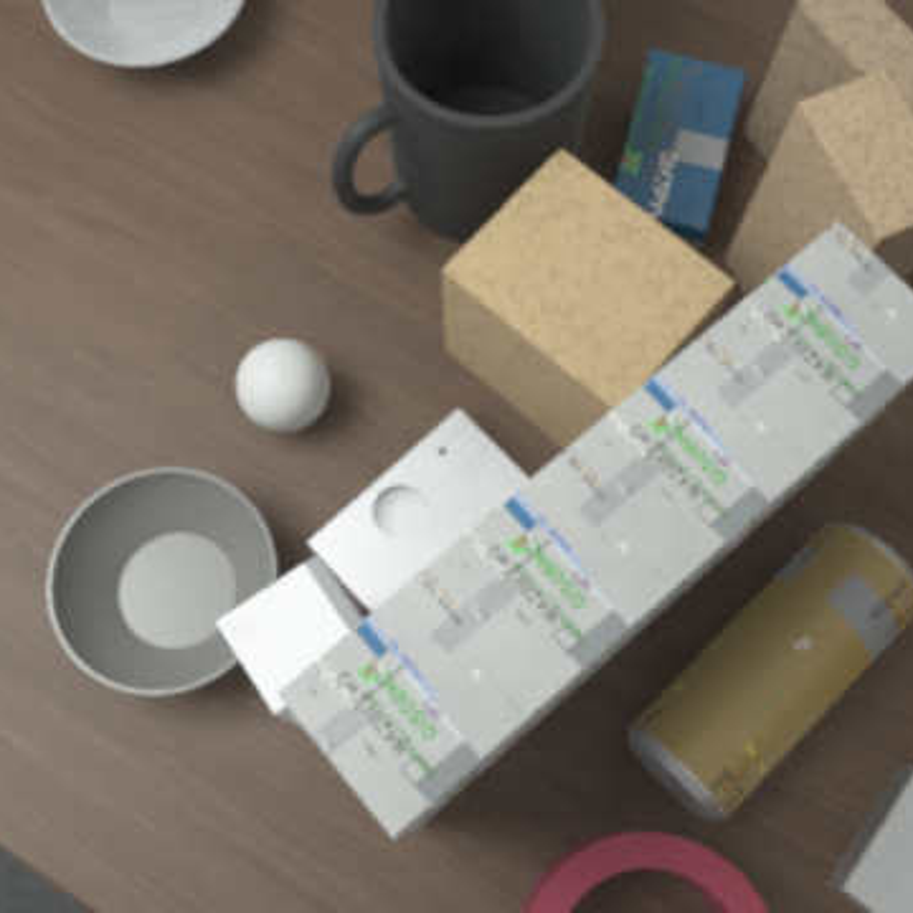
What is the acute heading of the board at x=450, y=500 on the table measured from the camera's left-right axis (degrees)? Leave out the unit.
43
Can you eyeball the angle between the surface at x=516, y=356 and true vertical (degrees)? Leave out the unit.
0
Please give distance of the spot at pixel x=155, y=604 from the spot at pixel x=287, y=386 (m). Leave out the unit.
0.12
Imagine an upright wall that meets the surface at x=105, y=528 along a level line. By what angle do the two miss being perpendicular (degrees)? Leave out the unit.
52
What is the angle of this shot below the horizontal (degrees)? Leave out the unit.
74
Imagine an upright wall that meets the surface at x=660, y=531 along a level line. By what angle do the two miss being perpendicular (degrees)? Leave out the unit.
0
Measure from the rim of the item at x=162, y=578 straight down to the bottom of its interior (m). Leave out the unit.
0.03
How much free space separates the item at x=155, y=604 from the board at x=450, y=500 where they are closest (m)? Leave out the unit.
0.02
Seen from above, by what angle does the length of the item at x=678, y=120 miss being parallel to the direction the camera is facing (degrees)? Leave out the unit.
17
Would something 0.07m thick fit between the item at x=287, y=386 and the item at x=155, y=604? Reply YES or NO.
NO.
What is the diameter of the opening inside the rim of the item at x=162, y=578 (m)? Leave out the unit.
0.10
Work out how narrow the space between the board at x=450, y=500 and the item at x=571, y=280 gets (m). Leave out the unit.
0.02
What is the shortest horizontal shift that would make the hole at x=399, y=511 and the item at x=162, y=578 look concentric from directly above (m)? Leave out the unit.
0.11
